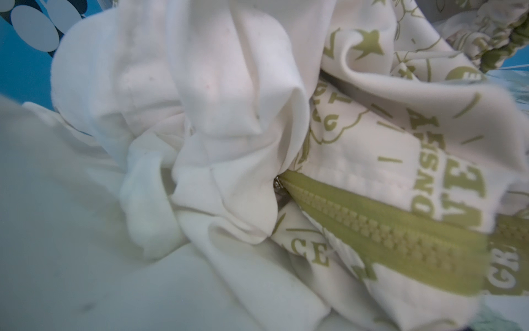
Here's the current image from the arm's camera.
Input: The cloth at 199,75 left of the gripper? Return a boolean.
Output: True
